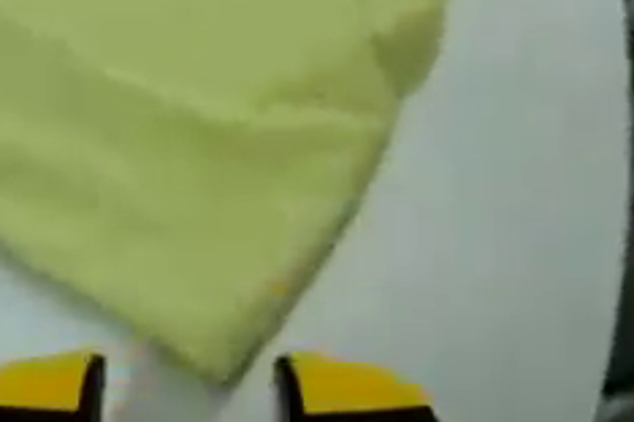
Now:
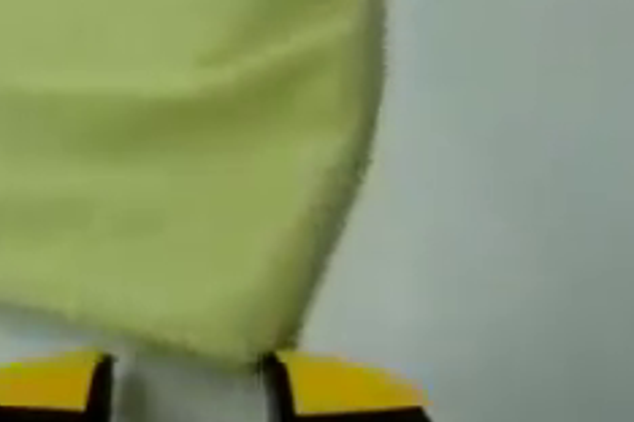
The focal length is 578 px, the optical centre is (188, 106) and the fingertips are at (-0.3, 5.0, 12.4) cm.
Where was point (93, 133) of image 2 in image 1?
[128, 126]
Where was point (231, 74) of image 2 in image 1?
[267, 121]
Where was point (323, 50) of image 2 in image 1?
[349, 132]
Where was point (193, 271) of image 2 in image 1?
[185, 286]
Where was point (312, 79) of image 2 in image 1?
[329, 153]
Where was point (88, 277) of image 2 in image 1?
[94, 259]
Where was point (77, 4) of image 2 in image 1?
out of view
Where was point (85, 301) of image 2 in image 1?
[88, 281]
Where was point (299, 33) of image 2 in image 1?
[334, 108]
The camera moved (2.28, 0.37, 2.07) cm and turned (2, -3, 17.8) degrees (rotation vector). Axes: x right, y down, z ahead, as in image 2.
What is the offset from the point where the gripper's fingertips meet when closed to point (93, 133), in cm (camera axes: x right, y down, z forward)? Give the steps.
Same point in image 1: (128, 126)
Lens distortion: small
Without the rotation = (128, 126) rotated by (-2, 3, -17.8) degrees = (170, 159)
Parallax in x = 170 - 93 = 77 px
Pixels from centre = 170 - 188 = -18 px
Depth = (focal length * move right - pixels from centre * move ahead) / parallax = (578 * 2.28 - (-18) * 2.07) / 77 = (1317.84 - (-37.26)) / 77 = 1355.1 / 77 = 17.6 cm
Right of the camera = (x - centre x) * depth / focal length = (93 - 188) * 17.6 / 578 = -2.9 cm
Down from the camera = (y - centre y) * depth / focal length = (133 - 106) * 17.6 / 578 = 0.8 cm
From the fingertips = (right, down, depth) - fingertips = (-2.9, 0.8, 17.6) - (-0.3, 5.0, 12.4) = (-2.6, -4.2, 5.2) cm
Between the fingers? no
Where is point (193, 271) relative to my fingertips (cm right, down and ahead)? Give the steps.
Same point in image 1: (185, 286)
Lens distortion: small
Without the rotation = (185, 286) rotated by (-2, 3, -17.8) degrees = (274, 296)
Parallax in x = 274 - 193 = 81 px
Pixels from centre = 274 - 188 = 86 px
Depth = (focal length * move right - pixels from centre * move ahead) / parallax = (578 * 2.28 - 86 * 2.07) / 81 = (1317.84 - 178.02) / 81 = 1139.82 / 81 = 14.1 cm
Right of the camera ≈ 0.1 cm
Down from the camera ≈ 4.2 cm
From the fingertips = (right, down, depth) - fingertips = (0.1, 4.2, 14.1) - (-0.3, 5.0, 12.4) = (0.4, -0.8, 1.7) cm
Between the fingers? no
